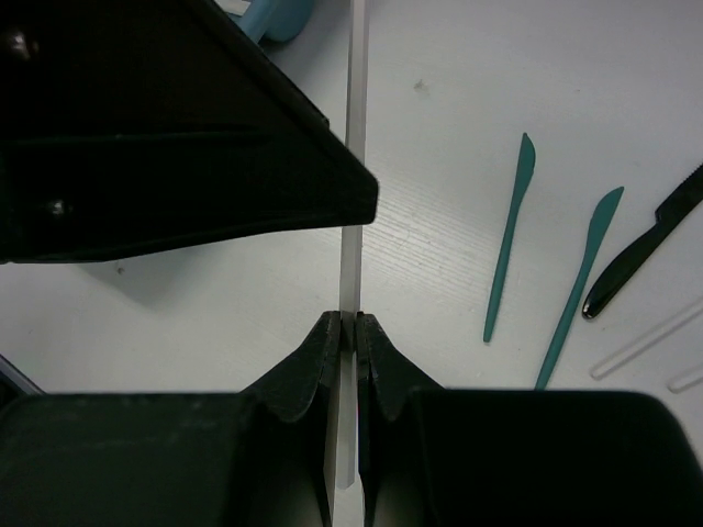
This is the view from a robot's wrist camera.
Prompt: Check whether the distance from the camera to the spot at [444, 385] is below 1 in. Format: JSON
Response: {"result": false}

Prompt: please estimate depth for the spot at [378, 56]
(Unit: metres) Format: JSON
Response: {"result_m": 0.445}

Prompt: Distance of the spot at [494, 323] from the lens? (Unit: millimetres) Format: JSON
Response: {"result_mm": 338}

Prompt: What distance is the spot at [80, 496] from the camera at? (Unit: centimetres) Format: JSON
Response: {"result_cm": 3.0}

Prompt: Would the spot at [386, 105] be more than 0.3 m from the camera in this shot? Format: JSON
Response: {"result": true}

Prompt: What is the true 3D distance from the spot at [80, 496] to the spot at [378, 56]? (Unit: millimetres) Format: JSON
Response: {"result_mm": 476}

